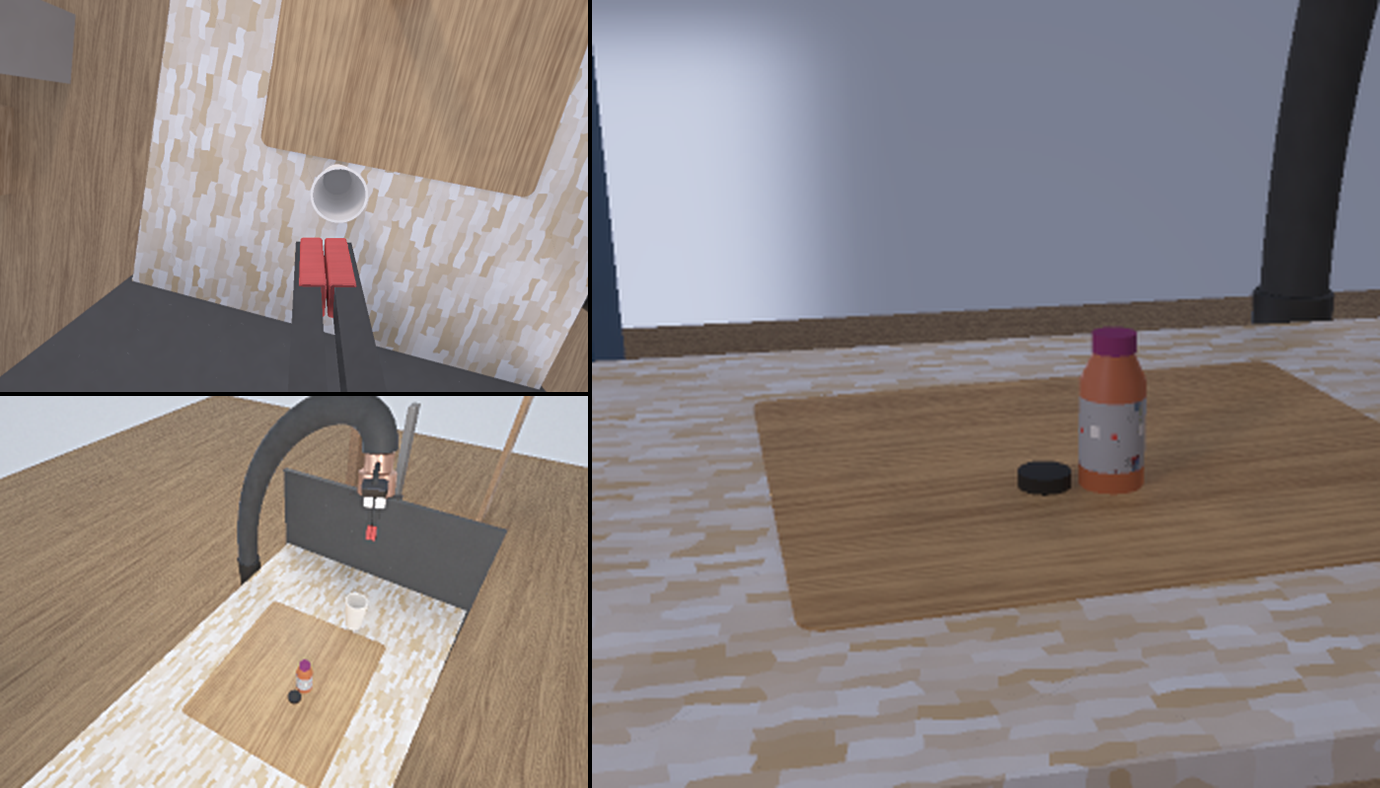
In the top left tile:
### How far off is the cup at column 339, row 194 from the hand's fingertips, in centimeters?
36.4

